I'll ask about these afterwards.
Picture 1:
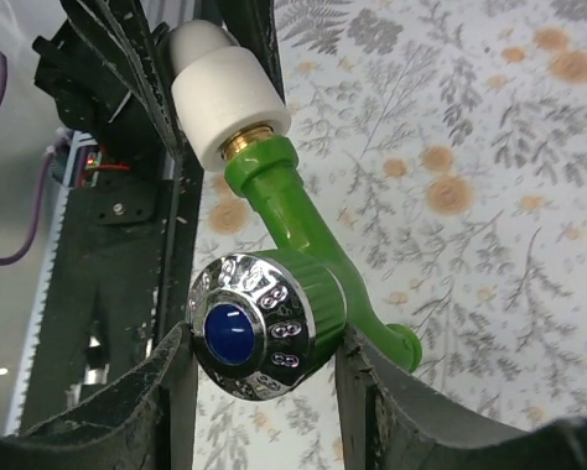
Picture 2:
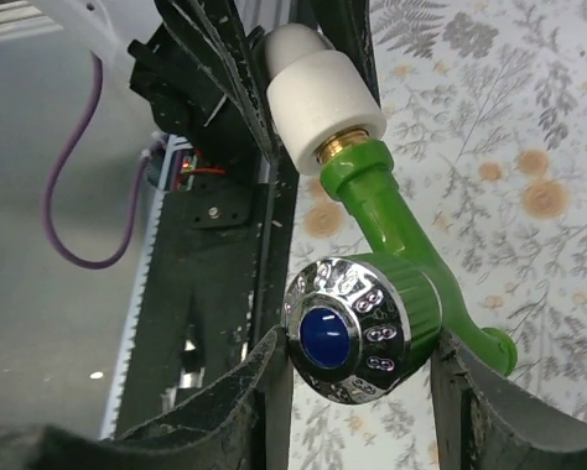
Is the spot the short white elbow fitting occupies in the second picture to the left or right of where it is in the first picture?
right
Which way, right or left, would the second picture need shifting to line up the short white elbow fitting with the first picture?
left
